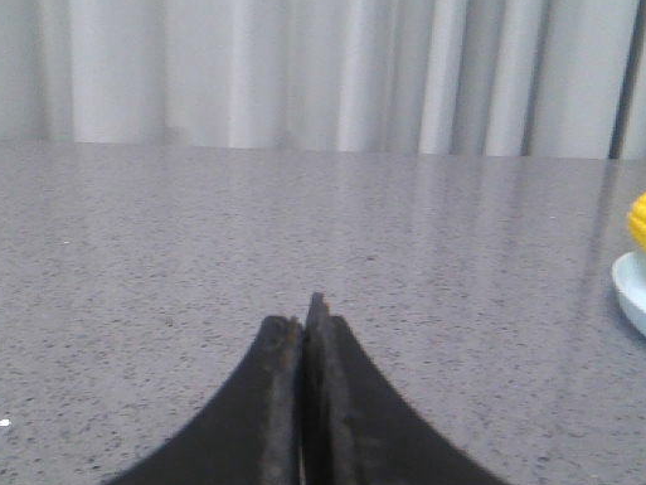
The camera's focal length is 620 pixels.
Estimate the camera's range to point column 642, row 78.
[1] 167.1 cm
[2] 365.2 cm
[3] 76.4 cm

3

Which one is less deep in the scene, point column 166, row 394 or point column 137, row 302?
[1] point column 137, row 302
[2] point column 166, row 394

2

is point column 391, row 98 closer than 30 cm to the camera
[1] No
[2] Yes

1

Could you estimate how far point column 8, row 398 is from the camera?
[1] 39.6 cm
[2] 26.6 cm

2

i need the depth for point column 51, row 383
[1] 27.8 cm
[2] 11.8 cm
[3] 18.1 cm

1

Guess how far point column 122, row 455 is from the lens.
[1] 23.8 cm
[2] 44.5 cm
[3] 6.8 cm
[4] 12.7 cm

1

Point column 8, row 398 from point column 166, row 394, distance?
[1] 21.6 cm
[2] 12.0 cm
[3] 6.6 cm
[4] 38.9 cm

3

